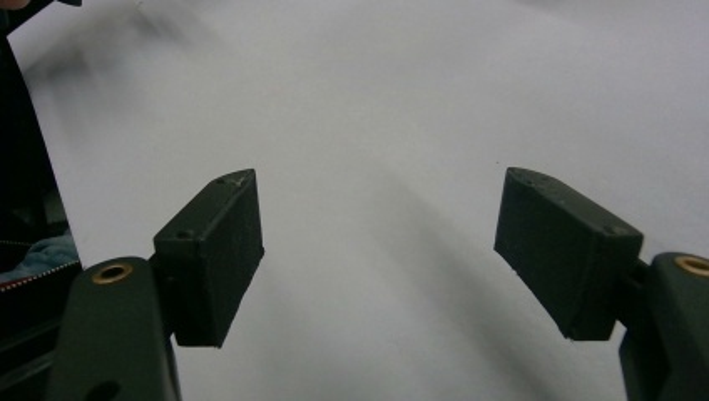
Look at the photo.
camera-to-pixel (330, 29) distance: 9.5 in
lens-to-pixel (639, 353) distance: 2.6 in
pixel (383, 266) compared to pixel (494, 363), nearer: pixel (494, 363)
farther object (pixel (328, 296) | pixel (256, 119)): pixel (256, 119)
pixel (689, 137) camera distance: 5.5 in
